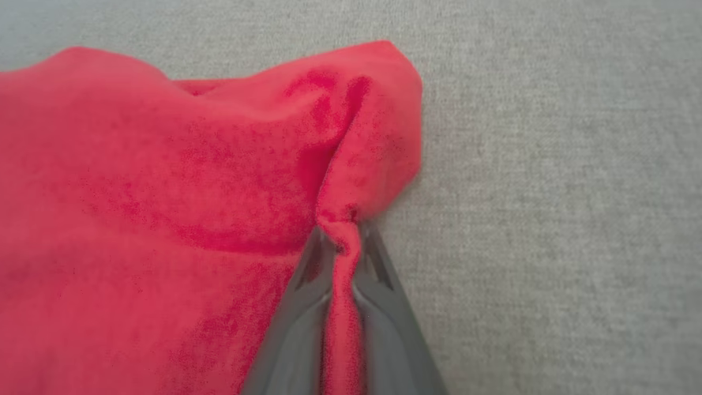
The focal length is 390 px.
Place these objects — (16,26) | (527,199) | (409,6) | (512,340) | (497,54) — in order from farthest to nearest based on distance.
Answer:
1. (16,26)
2. (409,6)
3. (497,54)
4. (527,199)
5. (512,340)

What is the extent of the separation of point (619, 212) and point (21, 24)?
335mm

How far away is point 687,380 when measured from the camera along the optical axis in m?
0.074

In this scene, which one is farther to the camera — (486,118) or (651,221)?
(486,118)

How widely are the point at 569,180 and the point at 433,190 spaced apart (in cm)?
3.7

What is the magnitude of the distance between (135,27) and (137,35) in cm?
1.1

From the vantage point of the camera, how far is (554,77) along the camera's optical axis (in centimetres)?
13.1

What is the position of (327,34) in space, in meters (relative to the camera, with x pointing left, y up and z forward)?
(0.010, 0.069, 0.170)

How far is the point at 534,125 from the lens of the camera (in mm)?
120

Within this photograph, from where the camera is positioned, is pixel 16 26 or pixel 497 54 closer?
pixel 497 54

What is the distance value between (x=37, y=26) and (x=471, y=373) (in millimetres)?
302

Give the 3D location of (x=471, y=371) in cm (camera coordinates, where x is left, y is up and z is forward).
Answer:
(-2.6, -3.8, 8.2)

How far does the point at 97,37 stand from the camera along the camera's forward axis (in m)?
0.208

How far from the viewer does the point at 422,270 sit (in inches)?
3.85

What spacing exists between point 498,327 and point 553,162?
0.170 ft

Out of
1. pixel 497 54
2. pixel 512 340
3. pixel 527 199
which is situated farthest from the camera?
pixel 497 54

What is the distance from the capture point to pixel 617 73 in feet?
0.416

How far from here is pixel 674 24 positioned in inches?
5.38

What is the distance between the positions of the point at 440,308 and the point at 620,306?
0.040 m

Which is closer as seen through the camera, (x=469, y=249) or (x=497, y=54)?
(x=469, y=249)

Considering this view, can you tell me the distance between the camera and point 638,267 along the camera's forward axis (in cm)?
8.9

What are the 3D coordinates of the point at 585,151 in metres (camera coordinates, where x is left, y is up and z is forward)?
(-0.067, 0.013, 0.110)

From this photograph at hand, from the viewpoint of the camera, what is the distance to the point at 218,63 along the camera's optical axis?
0.170 metres
